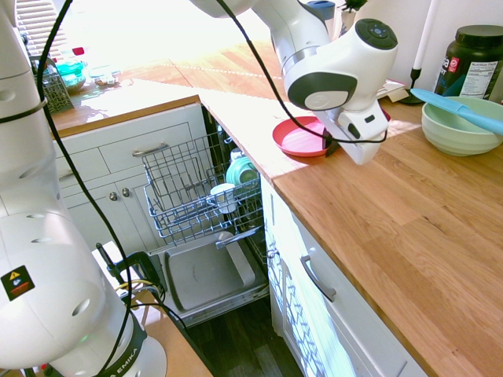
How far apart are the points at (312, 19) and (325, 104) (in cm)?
14.4
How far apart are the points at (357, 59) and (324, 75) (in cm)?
5.2
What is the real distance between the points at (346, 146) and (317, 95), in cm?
19.3
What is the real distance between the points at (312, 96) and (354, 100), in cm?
9.6
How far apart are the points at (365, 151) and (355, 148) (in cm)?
3.3
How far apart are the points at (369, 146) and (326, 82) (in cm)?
18.0
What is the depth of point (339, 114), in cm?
57.6
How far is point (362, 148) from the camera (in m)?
0.586
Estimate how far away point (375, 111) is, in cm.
57.0
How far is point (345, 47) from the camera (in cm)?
45.8
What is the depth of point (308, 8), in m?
0.520
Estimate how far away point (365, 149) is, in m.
0.585
